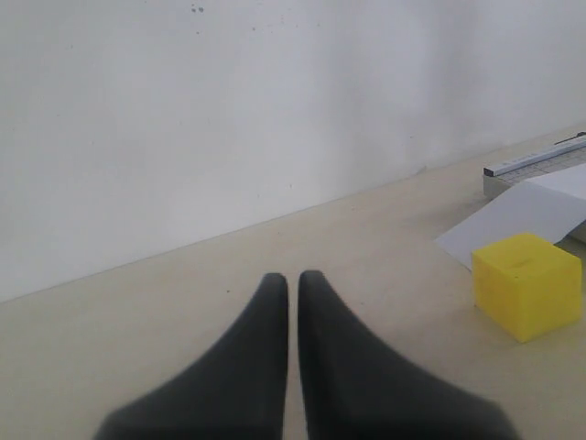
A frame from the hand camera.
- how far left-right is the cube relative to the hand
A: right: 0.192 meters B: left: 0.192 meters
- A
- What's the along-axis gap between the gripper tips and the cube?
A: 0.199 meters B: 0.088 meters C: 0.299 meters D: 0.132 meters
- A
